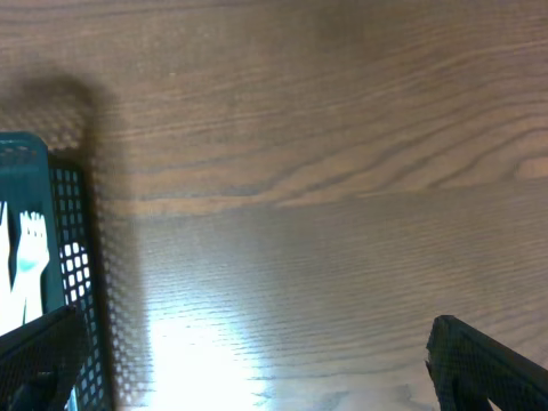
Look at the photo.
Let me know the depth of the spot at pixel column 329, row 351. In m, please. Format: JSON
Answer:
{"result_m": 0.354}
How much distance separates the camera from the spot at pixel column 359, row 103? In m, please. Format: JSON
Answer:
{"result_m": 0.346}
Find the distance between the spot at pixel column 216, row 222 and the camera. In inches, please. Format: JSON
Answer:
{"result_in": 13.6}
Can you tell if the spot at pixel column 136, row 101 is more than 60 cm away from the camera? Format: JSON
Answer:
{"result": false}
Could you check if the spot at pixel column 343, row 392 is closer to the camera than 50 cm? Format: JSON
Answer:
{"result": true}
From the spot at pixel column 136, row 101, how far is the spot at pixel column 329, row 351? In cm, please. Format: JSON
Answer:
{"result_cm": 29.8}
